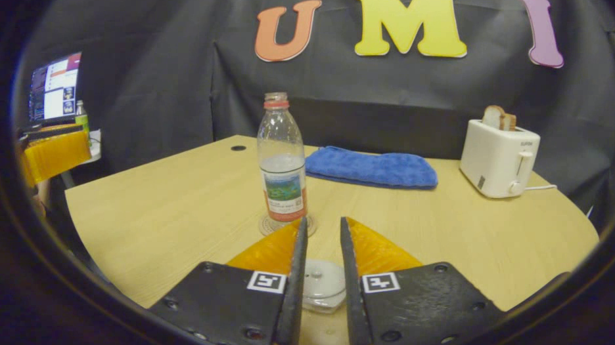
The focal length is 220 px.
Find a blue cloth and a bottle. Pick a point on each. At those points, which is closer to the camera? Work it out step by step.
Blue cloth: at (396, 171), depth ≈ 50.0 cm
Bottle: at (280, 136), depth ≈ 24.9 cm
Comparison: 24.9 < 50.0
Closer to the camera: bottle
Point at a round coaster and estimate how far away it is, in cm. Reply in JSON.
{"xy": [268, 225], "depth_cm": 31.7}
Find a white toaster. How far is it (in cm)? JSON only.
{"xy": [499, 151], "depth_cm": 32.8}
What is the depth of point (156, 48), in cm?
77.2
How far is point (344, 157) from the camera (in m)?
0.608
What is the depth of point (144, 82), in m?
0.784
